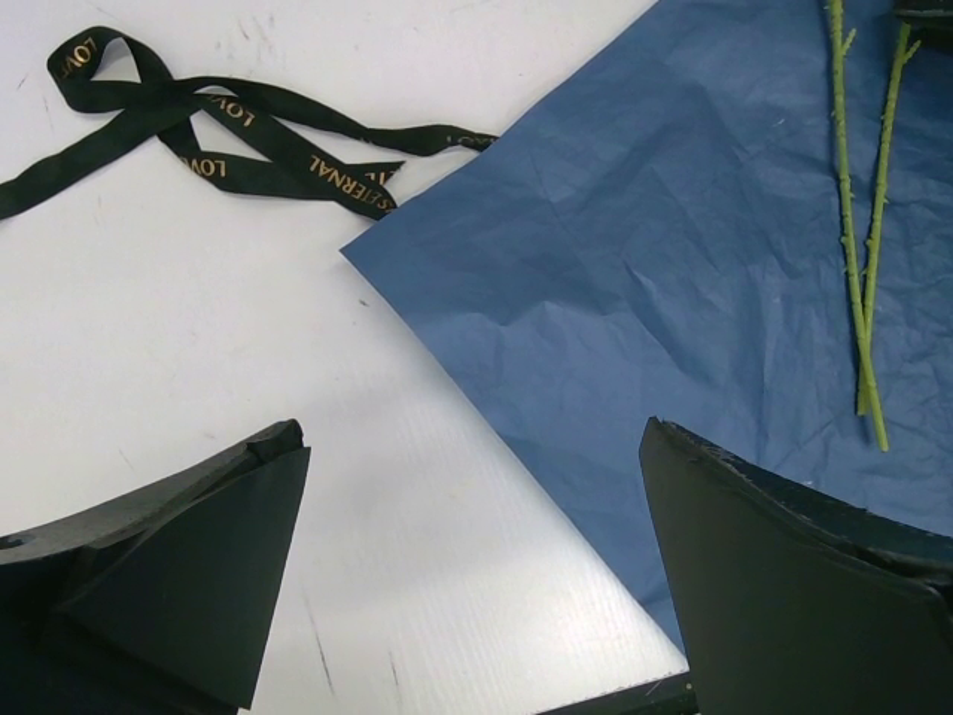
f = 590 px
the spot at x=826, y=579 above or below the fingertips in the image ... below
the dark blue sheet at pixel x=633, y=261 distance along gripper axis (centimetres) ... 20
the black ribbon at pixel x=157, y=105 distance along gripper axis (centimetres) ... 30
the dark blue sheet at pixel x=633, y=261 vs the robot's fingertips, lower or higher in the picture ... higher
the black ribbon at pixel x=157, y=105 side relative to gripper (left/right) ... left
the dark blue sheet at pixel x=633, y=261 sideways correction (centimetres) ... right by 10
